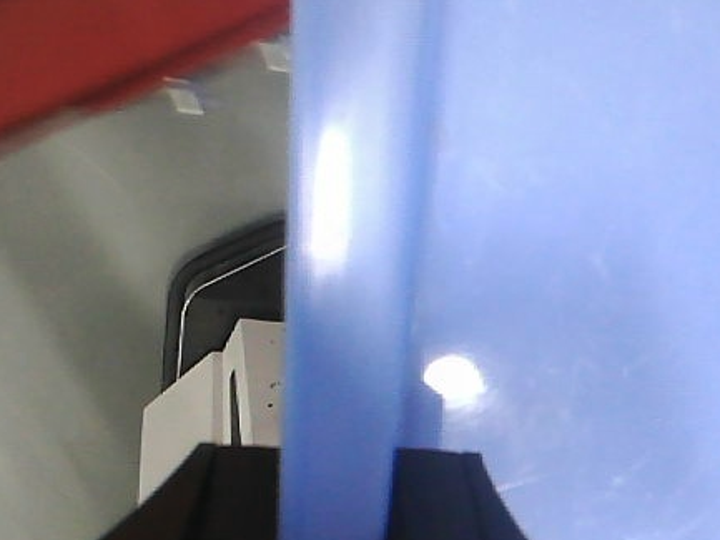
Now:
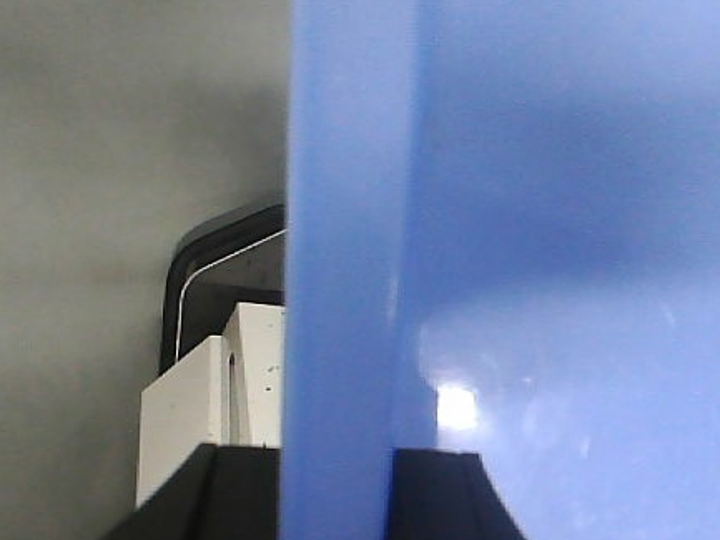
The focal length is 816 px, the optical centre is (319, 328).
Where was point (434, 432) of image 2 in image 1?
[434, 434]
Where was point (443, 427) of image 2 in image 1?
[442, 429]
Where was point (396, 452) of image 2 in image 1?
on the gripper
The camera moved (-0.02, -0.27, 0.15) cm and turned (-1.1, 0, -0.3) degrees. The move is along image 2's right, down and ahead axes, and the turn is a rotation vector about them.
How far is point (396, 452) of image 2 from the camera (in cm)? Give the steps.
Match in image 1: it moves with the camera, so can't triangulate
Estimated depth ~ 10.3 cm
